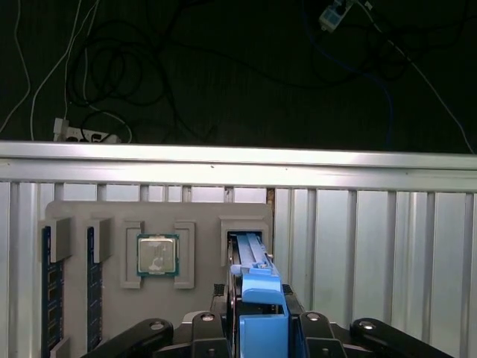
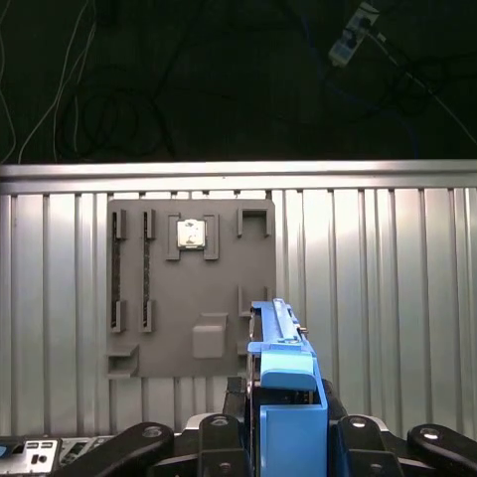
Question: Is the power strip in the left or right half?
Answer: right

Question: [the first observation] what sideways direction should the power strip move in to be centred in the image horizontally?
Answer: right

